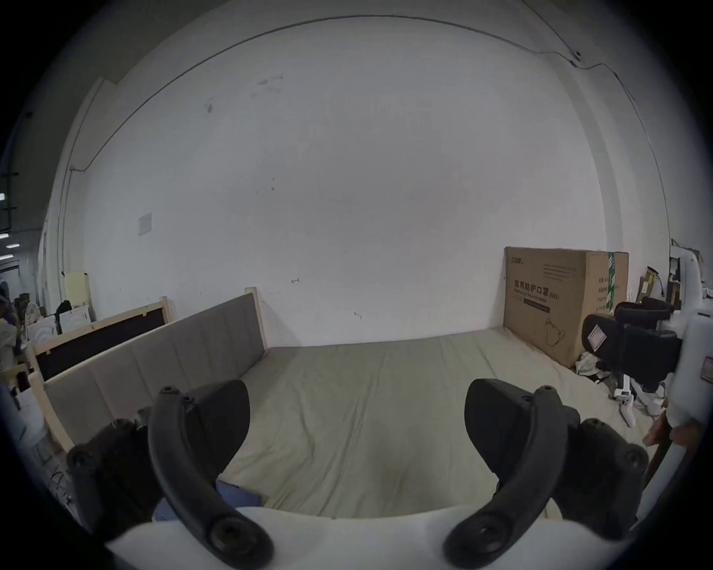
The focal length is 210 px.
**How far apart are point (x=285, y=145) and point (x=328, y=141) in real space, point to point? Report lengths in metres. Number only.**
0.255

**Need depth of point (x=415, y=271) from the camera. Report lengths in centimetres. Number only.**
110.5

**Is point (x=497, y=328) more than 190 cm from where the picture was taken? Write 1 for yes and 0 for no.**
0

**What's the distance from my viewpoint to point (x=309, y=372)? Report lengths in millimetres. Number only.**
888

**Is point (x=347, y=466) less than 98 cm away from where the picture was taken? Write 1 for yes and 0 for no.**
1

